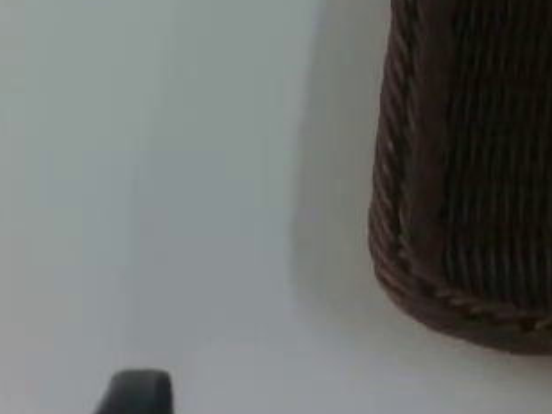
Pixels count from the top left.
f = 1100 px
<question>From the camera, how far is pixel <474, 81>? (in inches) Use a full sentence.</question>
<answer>The z-distance from the camera to pixel <474, 81> is 19.3 inches.</answer>
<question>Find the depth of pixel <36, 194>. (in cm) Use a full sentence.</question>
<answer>The distance from the camera to pixel <36, 194> is 44.9 centimeters.</answer>
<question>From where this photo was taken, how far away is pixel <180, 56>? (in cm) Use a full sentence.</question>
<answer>From the lens, pixel <180, 56> is about 48.7 centimeters away.</answer>
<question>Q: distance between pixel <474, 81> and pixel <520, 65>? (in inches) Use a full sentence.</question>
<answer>Measured in 3D, the distance from pixel <474, 81> to pixel <520, 65> is 0.9 inches.</answer>
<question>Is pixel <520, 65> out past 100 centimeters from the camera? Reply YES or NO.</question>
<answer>NO</answer>
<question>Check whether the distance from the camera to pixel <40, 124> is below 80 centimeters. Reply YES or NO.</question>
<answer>YES</answer>
